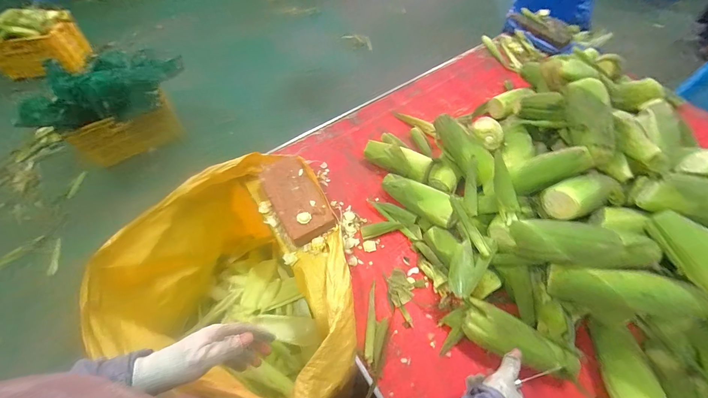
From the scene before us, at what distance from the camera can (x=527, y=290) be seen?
58.5 centimetres

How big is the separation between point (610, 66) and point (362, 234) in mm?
696

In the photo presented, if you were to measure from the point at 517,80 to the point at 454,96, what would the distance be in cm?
24.7

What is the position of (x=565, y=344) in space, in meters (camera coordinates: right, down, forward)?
(0.384, 0.264, 0.540)

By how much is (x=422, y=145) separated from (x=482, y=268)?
42.5cm

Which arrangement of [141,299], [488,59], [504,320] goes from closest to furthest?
1. [504,320]
2. [141,299]
3. [488,59]

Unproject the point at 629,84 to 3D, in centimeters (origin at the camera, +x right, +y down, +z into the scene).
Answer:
(67.7, -28.1, 73.2)

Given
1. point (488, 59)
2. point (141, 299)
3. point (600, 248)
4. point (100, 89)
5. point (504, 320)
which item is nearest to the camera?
point (600, 248)

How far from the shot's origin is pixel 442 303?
24.99 inches

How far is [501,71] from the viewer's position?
1.03 m

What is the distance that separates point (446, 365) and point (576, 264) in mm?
298

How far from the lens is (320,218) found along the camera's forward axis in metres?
0.70

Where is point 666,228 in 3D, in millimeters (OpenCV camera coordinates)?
(490, 46, 467)

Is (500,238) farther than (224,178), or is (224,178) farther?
(224,178)

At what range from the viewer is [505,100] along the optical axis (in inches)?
34.00

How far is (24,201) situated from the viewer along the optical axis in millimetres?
1984

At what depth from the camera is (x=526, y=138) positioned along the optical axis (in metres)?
0.70

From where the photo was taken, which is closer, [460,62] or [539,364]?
[539,364]

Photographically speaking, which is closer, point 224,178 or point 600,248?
point 600,248

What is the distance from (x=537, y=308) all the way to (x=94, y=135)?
253.3 cm

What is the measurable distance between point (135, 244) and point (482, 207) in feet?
2.51

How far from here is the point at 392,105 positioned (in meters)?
0.94

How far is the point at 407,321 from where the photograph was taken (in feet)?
2.02
